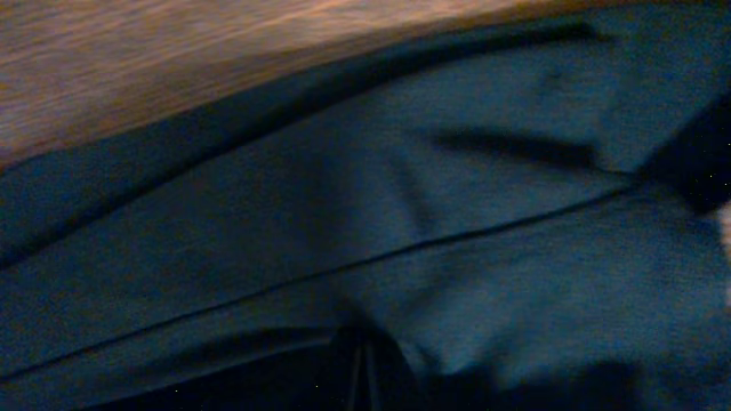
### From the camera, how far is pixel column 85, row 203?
approx. 3.4 in

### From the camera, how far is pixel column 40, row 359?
approx. 3.5 in

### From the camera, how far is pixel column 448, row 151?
approx. 3.6 in

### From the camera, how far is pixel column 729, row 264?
approx. 4.2 in

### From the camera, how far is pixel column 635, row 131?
approx. 3.7 in

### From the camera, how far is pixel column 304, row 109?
approx. 3.4 in

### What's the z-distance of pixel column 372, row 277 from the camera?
approx. 3.8 in

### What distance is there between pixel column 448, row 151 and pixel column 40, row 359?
approx. 4.4 in

